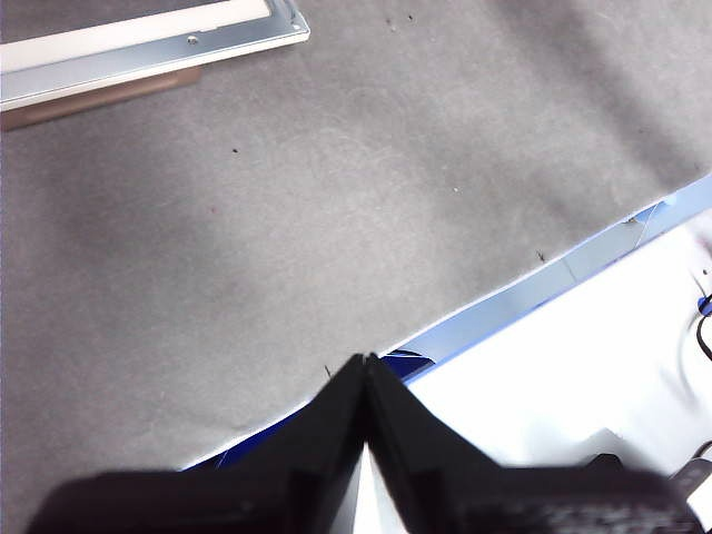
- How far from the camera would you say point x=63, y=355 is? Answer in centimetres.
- 30.5 centimetres
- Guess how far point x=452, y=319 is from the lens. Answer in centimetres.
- 40.1 centimetres
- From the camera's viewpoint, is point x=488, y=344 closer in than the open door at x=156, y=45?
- no
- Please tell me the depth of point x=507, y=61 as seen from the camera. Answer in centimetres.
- 48.7 centimetres
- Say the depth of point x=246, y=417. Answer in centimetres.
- 33.0 centimetres
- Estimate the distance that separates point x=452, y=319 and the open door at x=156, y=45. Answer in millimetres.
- 285 millimetres
